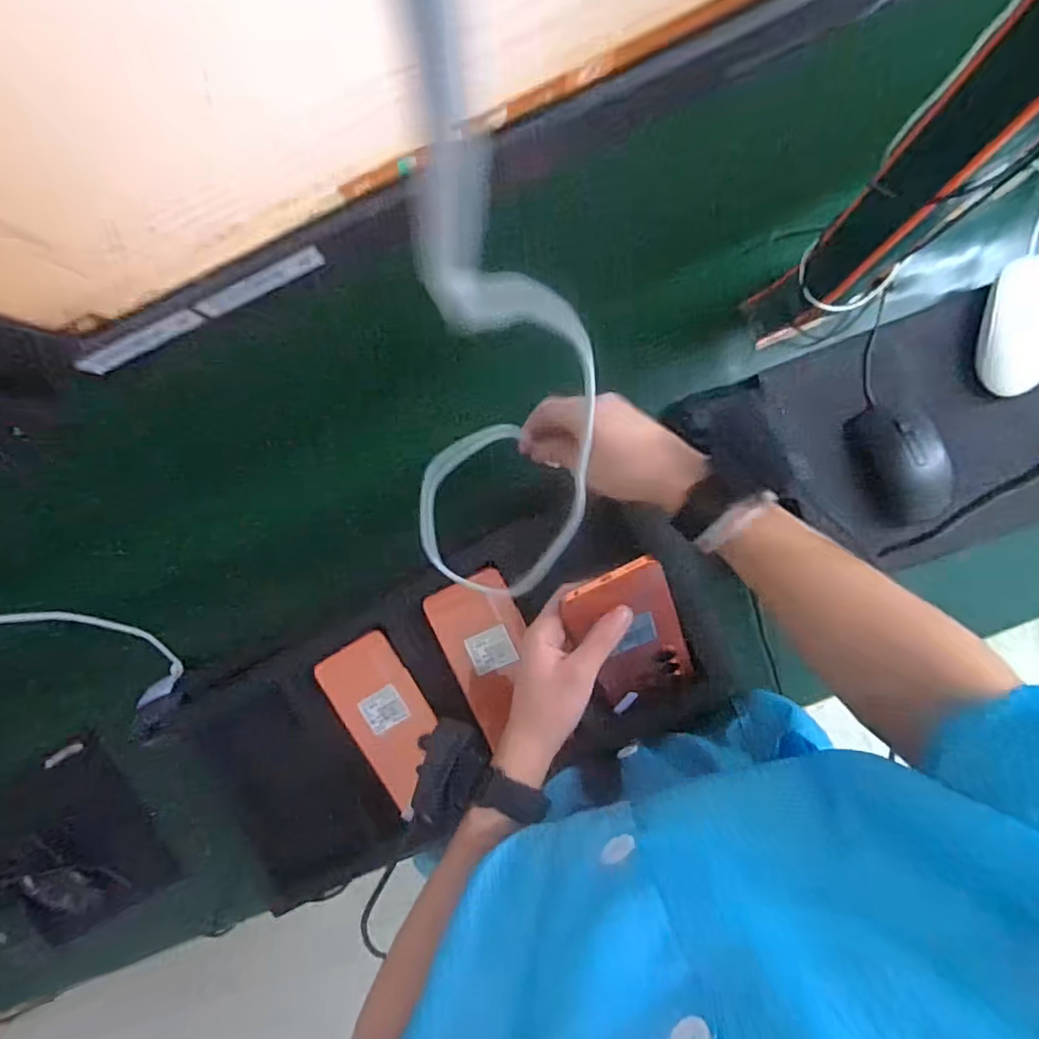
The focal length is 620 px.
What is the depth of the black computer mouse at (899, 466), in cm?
55.5
